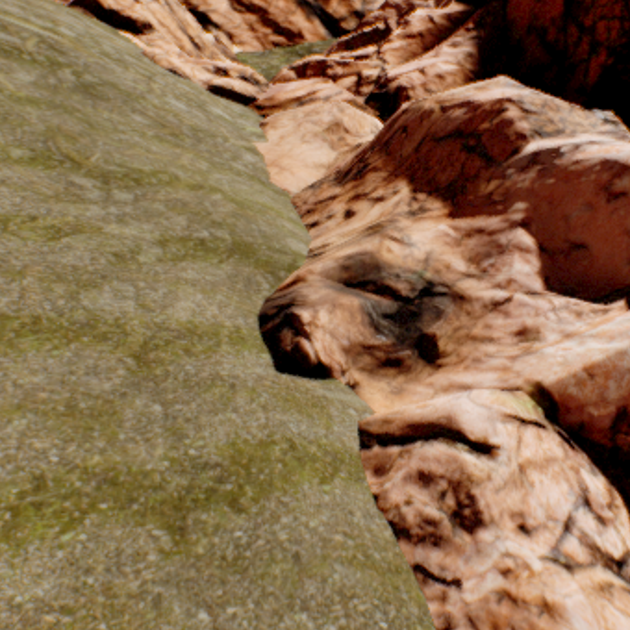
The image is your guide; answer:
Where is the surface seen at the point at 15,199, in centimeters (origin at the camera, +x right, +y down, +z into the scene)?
(-571, -238, 1269)

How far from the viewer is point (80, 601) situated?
22.8 ft

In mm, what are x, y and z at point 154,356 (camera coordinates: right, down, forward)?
(-2396, 572, 10084)

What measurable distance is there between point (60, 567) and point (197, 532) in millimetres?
1376

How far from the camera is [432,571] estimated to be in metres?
7.92

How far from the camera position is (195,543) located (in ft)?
25.0

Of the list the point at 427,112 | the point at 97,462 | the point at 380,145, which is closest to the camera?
the point at 97,462

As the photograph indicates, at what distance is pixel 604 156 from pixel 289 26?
4412cm

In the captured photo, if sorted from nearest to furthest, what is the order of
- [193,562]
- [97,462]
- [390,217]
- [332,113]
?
[193,562] < [97,462] < [390,217] < [332,113]

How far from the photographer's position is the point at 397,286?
41.8 feet

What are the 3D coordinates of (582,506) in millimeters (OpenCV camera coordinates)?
(3904, 2756, 8446)

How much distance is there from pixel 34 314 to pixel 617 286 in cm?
1029

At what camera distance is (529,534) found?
25.9 ft

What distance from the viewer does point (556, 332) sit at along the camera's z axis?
10.7 metres

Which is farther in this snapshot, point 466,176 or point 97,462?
point 466,176

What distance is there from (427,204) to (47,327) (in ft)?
28.7

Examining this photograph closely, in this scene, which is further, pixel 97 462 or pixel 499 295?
pixel 499 295

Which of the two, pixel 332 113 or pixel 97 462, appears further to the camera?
pixel 332 113

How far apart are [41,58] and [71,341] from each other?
12929 mm

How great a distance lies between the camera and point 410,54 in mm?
33404

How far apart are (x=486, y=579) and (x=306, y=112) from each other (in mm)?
22809

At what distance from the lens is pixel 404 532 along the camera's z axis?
27.6ft

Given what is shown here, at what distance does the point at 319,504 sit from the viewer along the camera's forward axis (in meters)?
8.18
